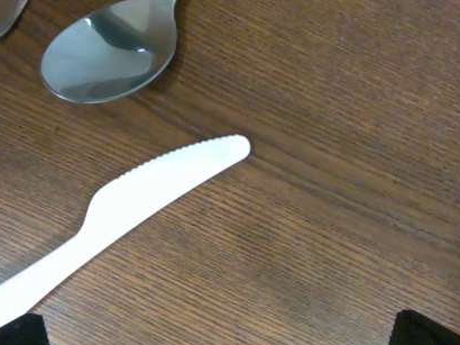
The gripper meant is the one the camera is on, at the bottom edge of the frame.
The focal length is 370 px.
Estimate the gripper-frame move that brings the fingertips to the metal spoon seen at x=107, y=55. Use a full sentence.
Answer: Go 5.0 cm to the left, 6.0 cm up and 10.2 cm forward.
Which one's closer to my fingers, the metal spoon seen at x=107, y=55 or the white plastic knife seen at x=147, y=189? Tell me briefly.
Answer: I'd say the white plastic knife.
